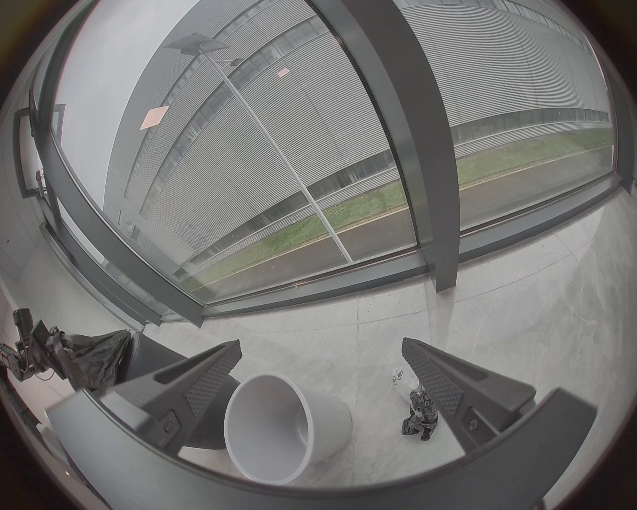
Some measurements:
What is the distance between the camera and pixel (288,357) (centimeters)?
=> 56 cm
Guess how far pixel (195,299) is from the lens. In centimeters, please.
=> 102 cm
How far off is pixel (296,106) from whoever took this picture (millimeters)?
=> 295 mm
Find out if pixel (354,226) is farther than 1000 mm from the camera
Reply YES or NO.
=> NO
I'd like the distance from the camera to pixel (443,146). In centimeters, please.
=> 20 cm
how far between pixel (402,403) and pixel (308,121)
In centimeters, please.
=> 68 cm
